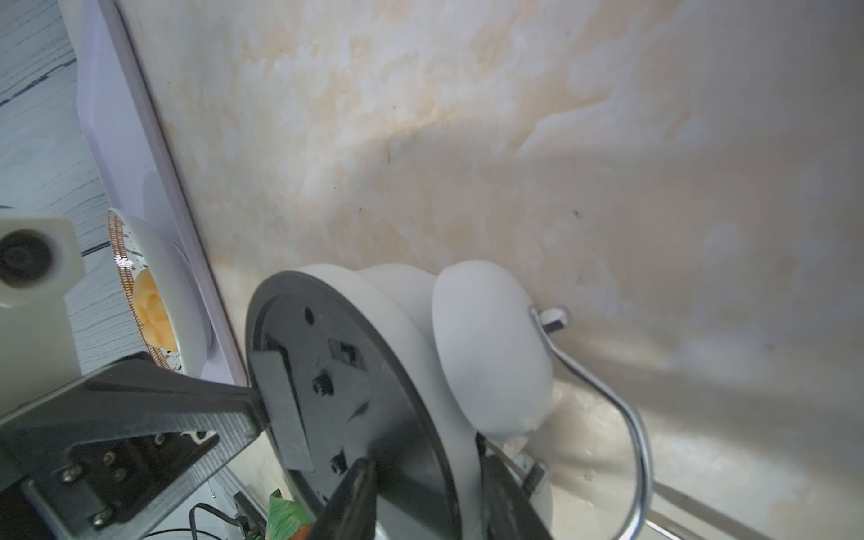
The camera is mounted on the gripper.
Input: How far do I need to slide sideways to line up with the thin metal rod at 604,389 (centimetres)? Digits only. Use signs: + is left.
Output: -5.2
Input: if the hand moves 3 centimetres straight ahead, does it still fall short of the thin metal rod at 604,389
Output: Nope.
